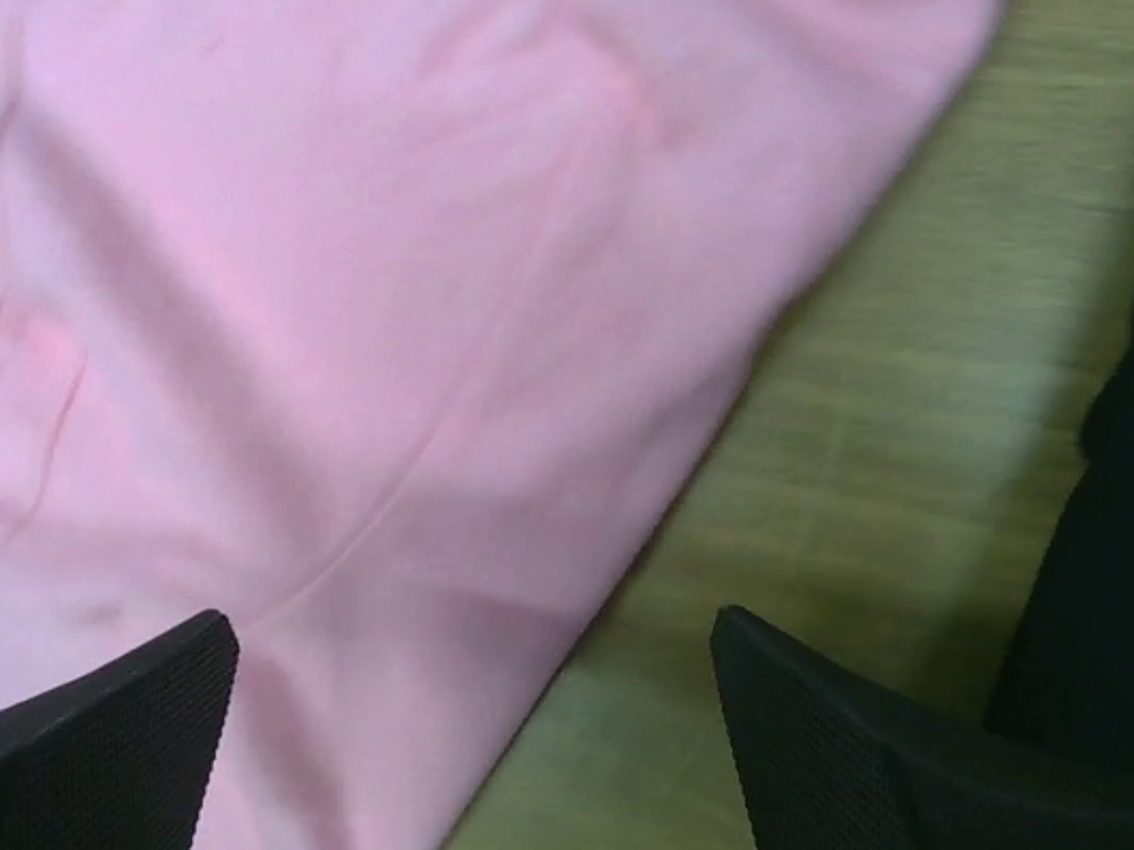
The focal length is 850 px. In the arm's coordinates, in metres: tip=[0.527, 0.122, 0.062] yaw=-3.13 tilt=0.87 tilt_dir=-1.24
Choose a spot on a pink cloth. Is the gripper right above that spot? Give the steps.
Pink cloth: pixel (336, 325)
Where the gripper would land: (543, 594)
Error right in the image: about -0.049 m
Error up in the image: about 0.063 m
Image right, in the arm's axes = (cos(yaw), sin(yaw)) = (cos(-3.13), sin(-3.13)) = (-1.000, -0.012)
Image up, in the arm's axes = (-sin(yaw), cos(yaw)) = (0.012, -1.000)
Move = error right * image right + error up * image up = -0.049 * (-1.000, -0.012) + 0.063 * (0.012, -1.000) = (0.050, -0.062) m
Goal = tip + move = (0.527, 0.122) + (0.050, -0.062) = (0.577, 0.060) m
Length of the move = sqrt(0.050^2 + (-0.062)^2) = 0.080 m
Lined up (within 0.02 m)? 0.080 >= 0.02, so no
